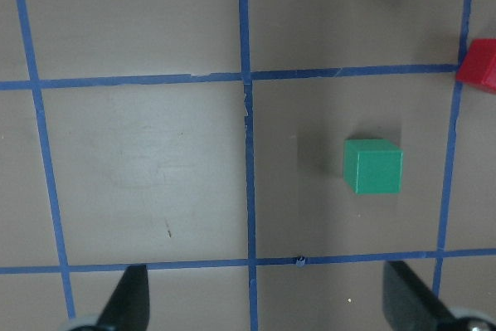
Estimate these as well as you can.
Taken left-right from the claw, the red block is located 9.1 inches to the right.
To bring the jaws onto the red block vertically in the wrist view, the gripper should travel 3.7 inches up.
In this image, the depth of the red block is roughly 15.3 inches.
